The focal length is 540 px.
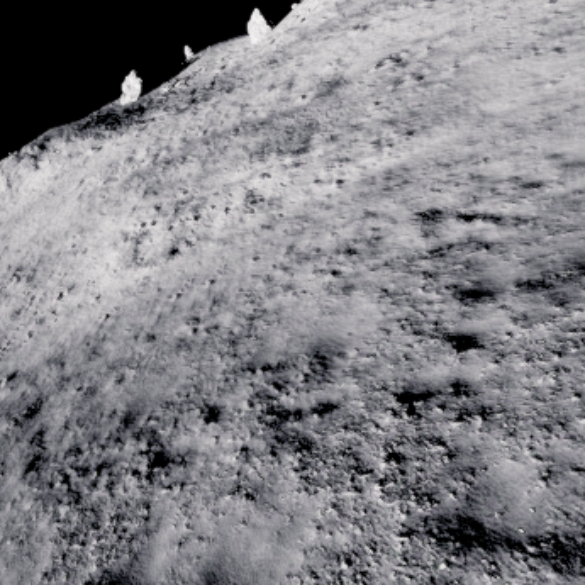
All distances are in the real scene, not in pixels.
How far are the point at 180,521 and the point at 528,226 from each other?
671 cm

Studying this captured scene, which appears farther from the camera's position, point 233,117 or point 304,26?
point 304,26

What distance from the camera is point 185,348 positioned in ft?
39.3

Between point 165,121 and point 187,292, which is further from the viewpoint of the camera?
point 165,121

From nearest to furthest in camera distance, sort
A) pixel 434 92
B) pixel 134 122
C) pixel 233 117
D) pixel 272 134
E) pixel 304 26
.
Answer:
pixel 434 92, pixel 272 134, pixel 233 117, pixel 304 26, pixel 134 122

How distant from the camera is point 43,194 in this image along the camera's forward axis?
1863 inches

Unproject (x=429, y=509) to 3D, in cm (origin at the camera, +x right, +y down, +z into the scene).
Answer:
(123, 195, 452)

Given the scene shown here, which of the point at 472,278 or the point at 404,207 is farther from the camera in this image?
the point at 404,207

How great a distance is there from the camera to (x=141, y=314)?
1597cm

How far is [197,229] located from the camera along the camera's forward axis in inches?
815

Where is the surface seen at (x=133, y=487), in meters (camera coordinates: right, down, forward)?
(-2.24, 2.82, 7.85)

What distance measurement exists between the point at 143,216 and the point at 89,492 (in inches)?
781

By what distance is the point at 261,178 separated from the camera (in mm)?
21367

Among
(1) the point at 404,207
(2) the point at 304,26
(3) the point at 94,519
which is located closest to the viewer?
(3) the point at 94,519

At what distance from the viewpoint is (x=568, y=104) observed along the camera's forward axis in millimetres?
12043

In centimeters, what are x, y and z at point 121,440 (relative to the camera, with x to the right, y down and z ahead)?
(-285, 256, 951)

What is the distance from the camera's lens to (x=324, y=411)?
22.7 ft

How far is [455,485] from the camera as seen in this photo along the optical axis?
460cm

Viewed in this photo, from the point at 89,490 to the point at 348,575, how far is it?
213 inches

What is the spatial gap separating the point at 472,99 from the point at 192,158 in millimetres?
18292

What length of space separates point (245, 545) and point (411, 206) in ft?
28.2

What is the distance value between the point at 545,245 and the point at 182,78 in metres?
59.0

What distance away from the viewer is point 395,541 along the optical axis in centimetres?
441
